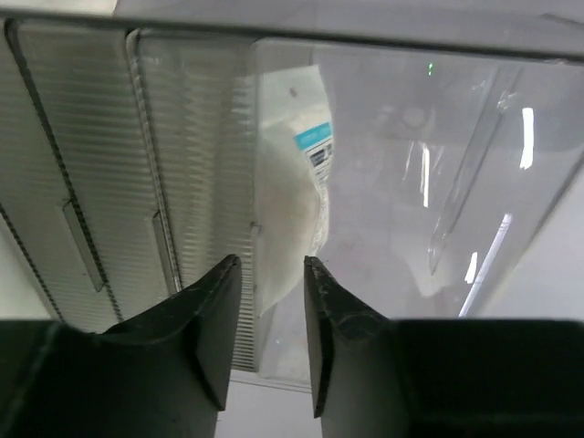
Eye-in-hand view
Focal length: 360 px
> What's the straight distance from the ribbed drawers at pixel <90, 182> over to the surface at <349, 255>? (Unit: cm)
Roughly 26 cm in a straight line.
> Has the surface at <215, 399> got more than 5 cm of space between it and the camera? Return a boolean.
True
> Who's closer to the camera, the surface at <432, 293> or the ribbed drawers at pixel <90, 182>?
The ribbed drawers at pixel <90, 182> sit closer.
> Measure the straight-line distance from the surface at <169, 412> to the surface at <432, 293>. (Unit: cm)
They're about 36 cm apart.
